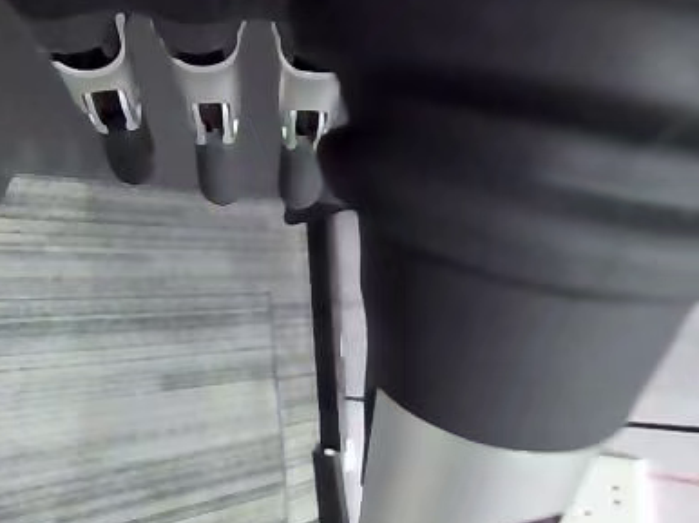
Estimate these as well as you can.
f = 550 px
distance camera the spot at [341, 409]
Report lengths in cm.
78
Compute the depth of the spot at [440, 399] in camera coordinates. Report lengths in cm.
7
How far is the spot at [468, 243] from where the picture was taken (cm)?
6
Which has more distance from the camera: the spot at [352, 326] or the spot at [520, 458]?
spot at [352, 326]
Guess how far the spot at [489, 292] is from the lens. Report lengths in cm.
6
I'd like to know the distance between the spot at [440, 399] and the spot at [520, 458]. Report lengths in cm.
1
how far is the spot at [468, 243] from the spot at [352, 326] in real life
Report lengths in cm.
73
